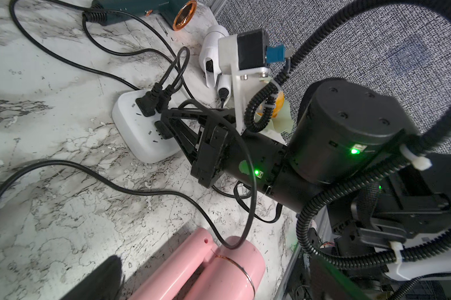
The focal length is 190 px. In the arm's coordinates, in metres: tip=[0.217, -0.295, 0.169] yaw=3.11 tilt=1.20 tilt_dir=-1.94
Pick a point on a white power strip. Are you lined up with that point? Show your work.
White power strip: pixel (151, 147)
Going straight down, the gripper lands at: (111, 280)
Offset right in the picture ≈ 0.002 m
Offset up in the picture ≈ 0.137 m
Picture right, in the arm's axes = (cos(yaw), sin(yaw)) = (cos(3.11), sin(3.11)) = (-1.000, 0.032)
Picture up, in the arm's axes = (-sin(yaw), cos(yaw)) = (-0.032, -1.000)
Move = offset right × picture right + offset up × picture up = 0.002 × (-1.000, 0.032) + 0.137 × (-0.032, -1.000) = (-0.006, -0.137) m
Target = tip + move = (0.217, -0.295) + (-0.006, -0.137) = (0.211, -0.432) m
Distance to move = √((-0.006)² + (-0.137)²) = 0.137 m
Lined up (within 0.02 m)? 0.137 ≥ 0.02, so no
